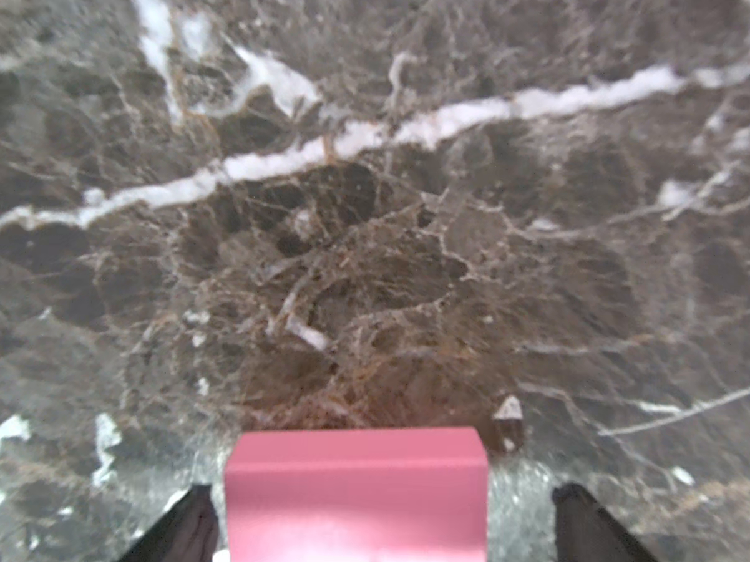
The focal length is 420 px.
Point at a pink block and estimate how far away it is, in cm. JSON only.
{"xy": [344, 505], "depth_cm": 9.5}
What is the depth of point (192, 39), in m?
0.094
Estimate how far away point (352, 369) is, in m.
0.107
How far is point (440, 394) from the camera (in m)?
0.108
